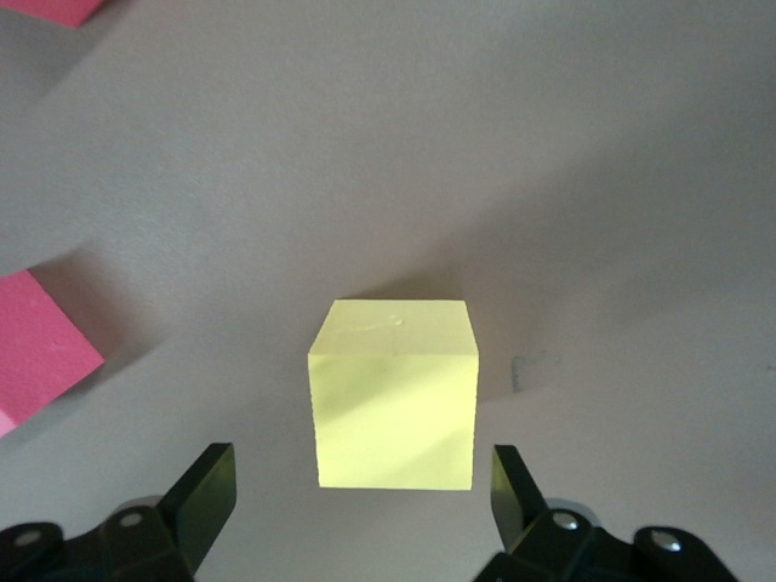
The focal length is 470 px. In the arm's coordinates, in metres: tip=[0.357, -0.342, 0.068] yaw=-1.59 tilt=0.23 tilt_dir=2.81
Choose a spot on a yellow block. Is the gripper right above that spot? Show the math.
Yellow block: at (393, 395)
Spot straight below the gripper: (368, 441)
Gap right in the image ≈ 0.010 m
Gap up in the image ≈ 0.021 m
Image right, in the arm's axes = (cos(yaw), sin(yaw)) = (cos(-1.59), sin(-1.59)) = (-0.019, -1.000)
Image up, in the arm's axes = (-sin(yaw), cos(yaw)) = (1.000, -0.019)
Move = gap right × image right + gap up × image up = 0.010 × (-0.019, -1.000) + 0.021 × (1.000, -0.019) = (0.021, -0.010) m
New position = tip + move = (0.357, -0.342) + (0.021, -0.010) = (0.378, -0.352) m
Distance to move = √(0.021² + (-0.010)²) = 0.023 m
Lined up (within 0.02 m)? 0.023 ≥ 0.02, so no
